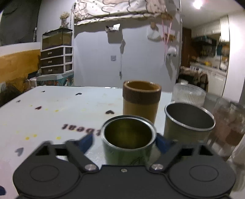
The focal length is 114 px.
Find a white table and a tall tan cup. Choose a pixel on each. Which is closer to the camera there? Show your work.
White table: pixel (61, 110), depth ≈ 34.1 cm
Tall tan cup: pixel (141, 99), depth ≈ 18.3 cm
Depths: 18.3 < 34.1
Closer: tall tan cup
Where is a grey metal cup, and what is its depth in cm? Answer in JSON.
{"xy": [188, 122], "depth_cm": 17.0}
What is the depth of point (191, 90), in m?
0.207
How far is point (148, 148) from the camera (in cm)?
12.2
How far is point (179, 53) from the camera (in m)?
0.950
